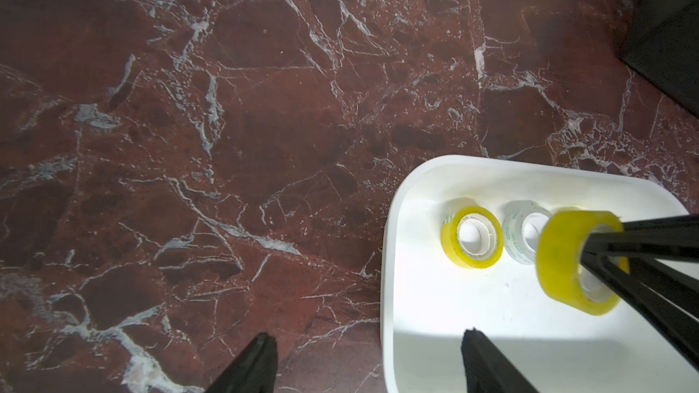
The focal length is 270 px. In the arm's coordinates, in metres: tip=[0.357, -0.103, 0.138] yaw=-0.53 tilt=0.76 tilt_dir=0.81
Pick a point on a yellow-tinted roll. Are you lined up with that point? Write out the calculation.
Yellow-tinted roll: at (569, 228)
Where the gripper would land if lowered vertically: (334, 301)
Offset right in the image ~ 0.109 m
Offset up in the image ~ 0.042 m
Image right, in the arm's axes = (cos(yaw), sin(yaw)) = (cos(-0.53), sin(-0.53)) = (0.863, -0.506)
Image up, in the arm's axes = (-sin(yaw), cos(yaw)) = (0.506, 0.863)
Move = offset right * image right + offset up * image up = 0.109 * (0.863, -0.506) + 0.042 * (0.506, 0.863) = (0.115, -0.019) m
Goal = tip + move = (0.357, -0.103) + (0.115, -0.019) = (0.472, -0.122) m
Distance to move = sqrt(0.115**2 + (-0.019)**2) = 0.117 m
Lined up (within 0.02 m)? 0.117 >= 0.02, so no
